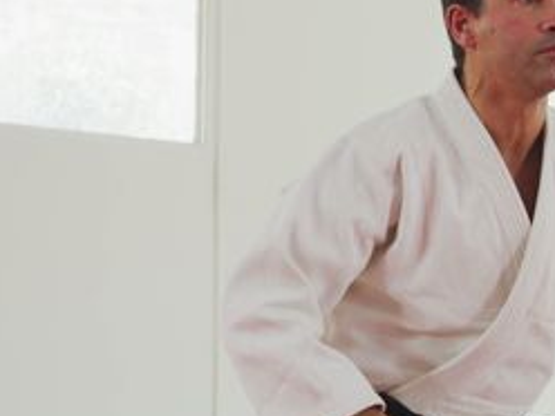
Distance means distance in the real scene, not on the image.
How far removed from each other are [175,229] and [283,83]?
812mm

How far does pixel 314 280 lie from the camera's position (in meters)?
2.39

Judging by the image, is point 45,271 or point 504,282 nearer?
point 504,282

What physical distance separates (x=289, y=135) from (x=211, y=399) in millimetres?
1178

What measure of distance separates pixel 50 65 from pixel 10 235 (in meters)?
0.73

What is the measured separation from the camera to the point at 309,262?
94.0 inches

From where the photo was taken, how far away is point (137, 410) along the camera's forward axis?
6231mm

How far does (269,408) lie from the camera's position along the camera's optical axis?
7.47ft

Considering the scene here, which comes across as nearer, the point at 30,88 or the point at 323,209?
the point at 323,209

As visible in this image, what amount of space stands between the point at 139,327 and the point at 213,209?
0.59m

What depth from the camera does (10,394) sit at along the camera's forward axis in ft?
19.6

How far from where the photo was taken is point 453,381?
247 centimetres

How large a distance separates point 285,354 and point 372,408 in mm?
149

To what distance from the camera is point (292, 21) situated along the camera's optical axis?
6777 mm

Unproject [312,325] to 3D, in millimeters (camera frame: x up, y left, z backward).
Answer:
(-174, -51, -2311)

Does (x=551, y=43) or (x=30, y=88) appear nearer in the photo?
(x=551, y=43)

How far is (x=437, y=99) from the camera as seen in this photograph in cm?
263

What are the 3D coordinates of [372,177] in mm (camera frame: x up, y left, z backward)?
(48, -151, -2471)

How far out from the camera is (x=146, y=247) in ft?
20.9

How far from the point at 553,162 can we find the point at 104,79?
4014 millimetres

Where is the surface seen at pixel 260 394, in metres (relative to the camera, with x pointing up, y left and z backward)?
(-0.27, 0.02, -2.30)
